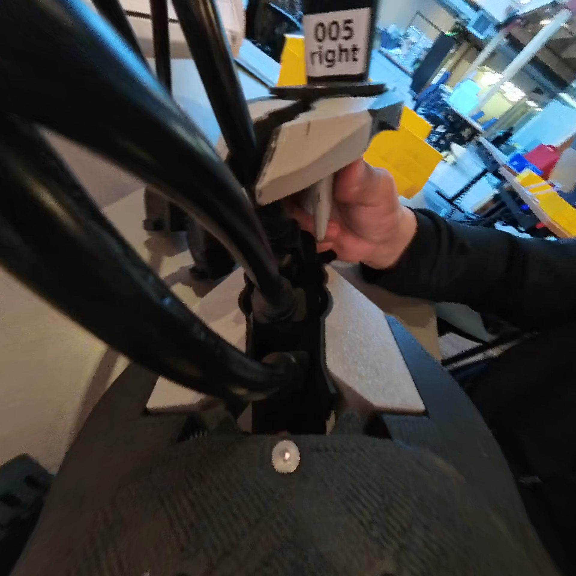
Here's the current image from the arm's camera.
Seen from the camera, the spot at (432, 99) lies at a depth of 4638 millimeters.
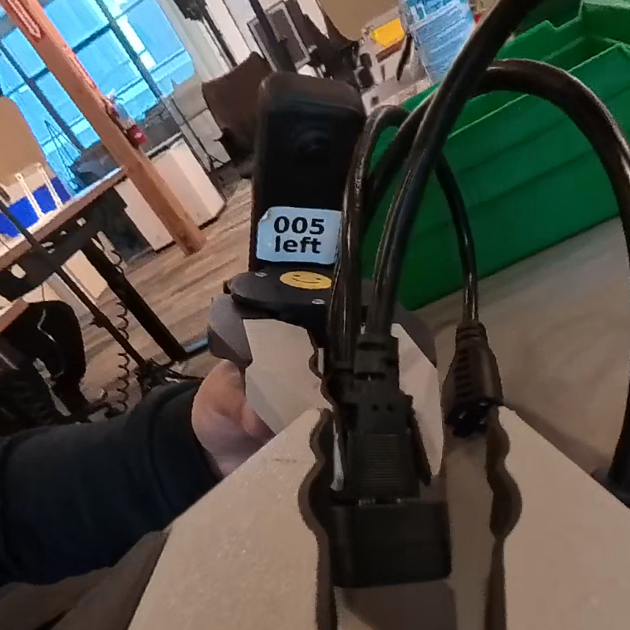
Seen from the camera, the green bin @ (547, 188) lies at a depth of 416 millimeters.
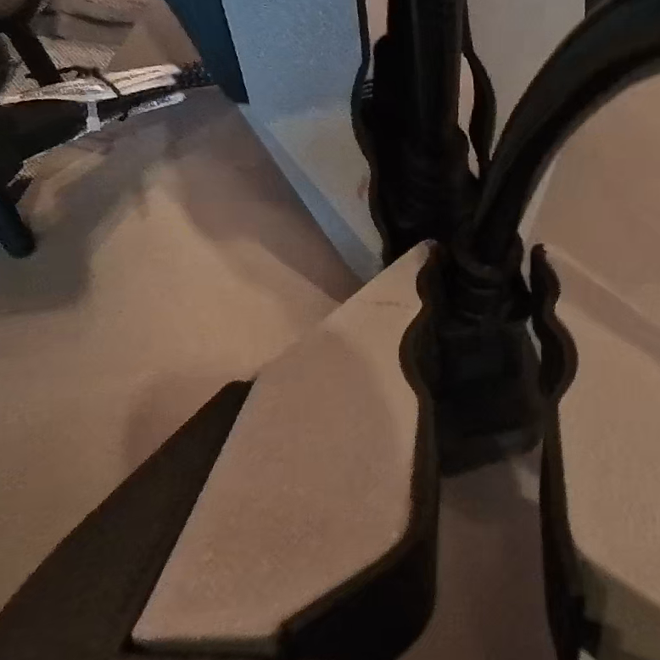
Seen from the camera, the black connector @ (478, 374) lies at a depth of 154 millimeters.
